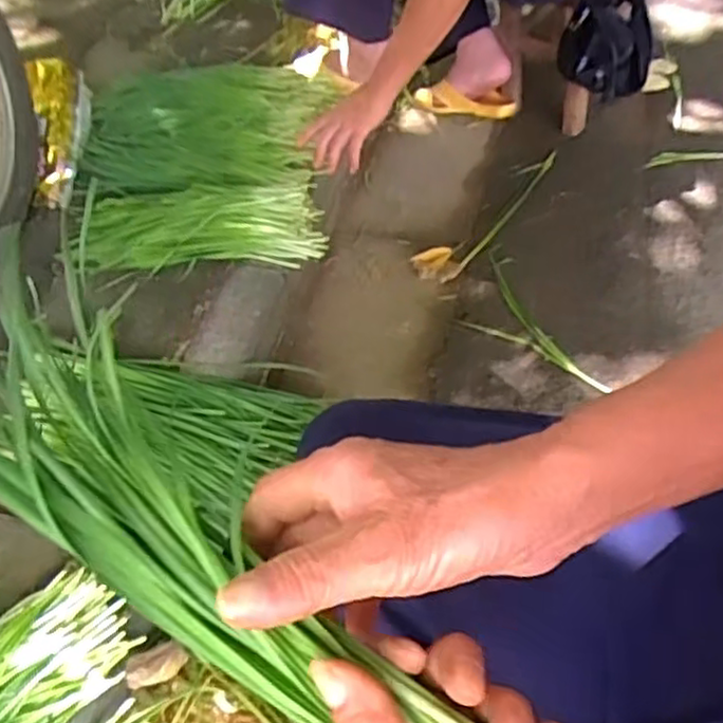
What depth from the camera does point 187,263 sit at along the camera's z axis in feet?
3.773

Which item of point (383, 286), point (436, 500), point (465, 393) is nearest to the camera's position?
point (436, 500)

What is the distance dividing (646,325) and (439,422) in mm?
740

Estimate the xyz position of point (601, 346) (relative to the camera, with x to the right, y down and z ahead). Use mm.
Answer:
(355, -23, 1113)

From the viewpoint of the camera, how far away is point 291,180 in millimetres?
1202

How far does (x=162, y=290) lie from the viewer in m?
1.122

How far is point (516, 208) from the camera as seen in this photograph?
4.238ft

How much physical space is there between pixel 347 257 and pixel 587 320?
0.403 metres

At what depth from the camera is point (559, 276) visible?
1193 mm

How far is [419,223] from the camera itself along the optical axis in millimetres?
1311

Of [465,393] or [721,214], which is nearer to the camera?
[465,393]

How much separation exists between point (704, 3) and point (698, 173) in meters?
0.547

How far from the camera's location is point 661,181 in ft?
4.319

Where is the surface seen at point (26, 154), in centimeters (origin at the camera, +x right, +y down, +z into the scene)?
(-55.0, -34.0, 124.0)

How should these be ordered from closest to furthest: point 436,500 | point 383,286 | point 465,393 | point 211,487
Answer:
point 436,500
point 211,487
point 465,393
point 383,286

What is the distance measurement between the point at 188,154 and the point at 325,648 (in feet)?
3.492

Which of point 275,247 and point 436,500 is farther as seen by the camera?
point 275,247

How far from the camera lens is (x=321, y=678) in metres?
0.275

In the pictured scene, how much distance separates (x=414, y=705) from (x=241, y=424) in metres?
0.697

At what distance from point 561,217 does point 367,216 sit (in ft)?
1.093

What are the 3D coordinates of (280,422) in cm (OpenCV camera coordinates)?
(-10.4, 7.8, 96.7)

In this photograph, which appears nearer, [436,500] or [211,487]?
[436,500]

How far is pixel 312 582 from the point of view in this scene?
277 millimetres
